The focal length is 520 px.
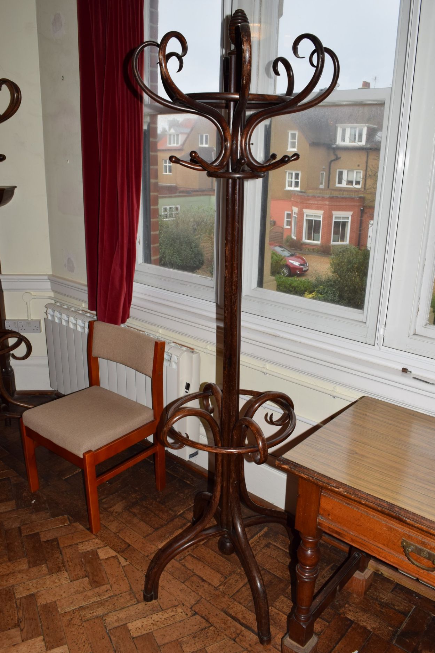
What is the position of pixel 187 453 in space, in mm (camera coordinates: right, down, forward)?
(-146, 629, 2564)

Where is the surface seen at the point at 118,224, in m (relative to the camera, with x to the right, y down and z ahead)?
(-0.48, -0.50, 2.53)

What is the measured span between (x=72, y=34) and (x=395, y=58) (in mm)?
1870

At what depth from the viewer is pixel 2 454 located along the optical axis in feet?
9.44

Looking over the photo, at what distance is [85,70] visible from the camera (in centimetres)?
260

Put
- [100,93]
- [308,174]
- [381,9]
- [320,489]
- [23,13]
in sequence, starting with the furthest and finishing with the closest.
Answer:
[23,13] → [100,93] → [308,174] → [381,9] → [320,489]

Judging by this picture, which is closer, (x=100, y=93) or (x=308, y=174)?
(x=308, y=174)

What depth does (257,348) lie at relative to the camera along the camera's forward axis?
2297mm

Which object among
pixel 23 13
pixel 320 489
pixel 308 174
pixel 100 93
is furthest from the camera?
pixel 23 13

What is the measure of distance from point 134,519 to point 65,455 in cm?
44

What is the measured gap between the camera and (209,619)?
1858 millimetres

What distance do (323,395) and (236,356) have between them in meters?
0.53

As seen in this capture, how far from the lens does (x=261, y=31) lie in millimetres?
2071

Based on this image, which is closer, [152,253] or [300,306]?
[300,306]

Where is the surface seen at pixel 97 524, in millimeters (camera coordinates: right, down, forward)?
(-527, 870, 2277)

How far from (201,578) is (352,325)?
3.80 feet

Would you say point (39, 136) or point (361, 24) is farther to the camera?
point (39, 136)

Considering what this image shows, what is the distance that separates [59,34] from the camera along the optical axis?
287 cm

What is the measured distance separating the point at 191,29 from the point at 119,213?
34.7 inches

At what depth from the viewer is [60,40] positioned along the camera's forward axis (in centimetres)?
287

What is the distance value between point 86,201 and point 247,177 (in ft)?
4.62

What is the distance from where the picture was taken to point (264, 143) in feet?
7.20

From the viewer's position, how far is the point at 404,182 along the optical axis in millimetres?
1747
